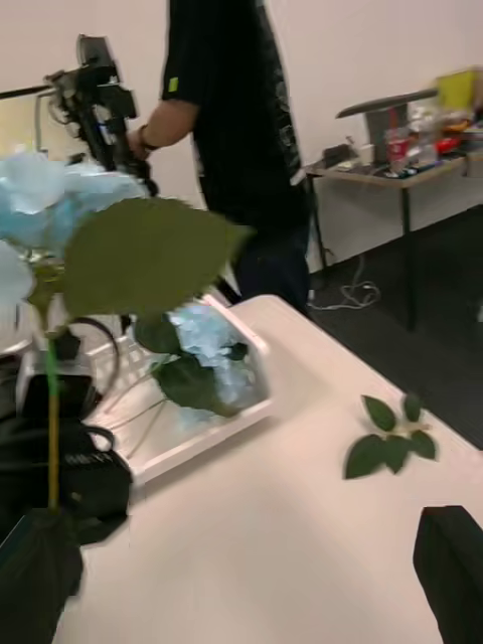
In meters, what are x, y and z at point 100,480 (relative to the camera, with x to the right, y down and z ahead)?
(-0.090, 0.105, 0.261)

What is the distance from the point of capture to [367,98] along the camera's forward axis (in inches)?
82.48

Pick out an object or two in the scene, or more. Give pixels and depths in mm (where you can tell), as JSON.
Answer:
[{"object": "held blue flower", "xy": [41, 201]}, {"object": "person", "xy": [231, 131], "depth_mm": 920}]

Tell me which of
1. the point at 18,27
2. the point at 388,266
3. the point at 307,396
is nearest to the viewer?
the point at 307,396

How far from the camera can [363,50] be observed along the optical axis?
1984 millimetres

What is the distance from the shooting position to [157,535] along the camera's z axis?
50.6cm

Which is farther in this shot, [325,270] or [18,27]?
[325,270]

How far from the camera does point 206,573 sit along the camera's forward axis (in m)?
0.450

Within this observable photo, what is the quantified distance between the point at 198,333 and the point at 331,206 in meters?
2.021

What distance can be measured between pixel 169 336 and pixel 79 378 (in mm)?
328

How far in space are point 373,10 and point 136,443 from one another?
7.579ft

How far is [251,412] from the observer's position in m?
0.597

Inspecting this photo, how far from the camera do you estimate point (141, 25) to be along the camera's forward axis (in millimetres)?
1658

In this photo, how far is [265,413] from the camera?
0.605 metres

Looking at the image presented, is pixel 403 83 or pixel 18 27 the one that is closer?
pixel 18 27

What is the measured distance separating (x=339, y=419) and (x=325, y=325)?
1576mm

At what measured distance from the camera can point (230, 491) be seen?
0.534 metres

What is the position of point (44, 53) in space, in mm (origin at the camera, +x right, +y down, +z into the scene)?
(-787, -1108, 1606)
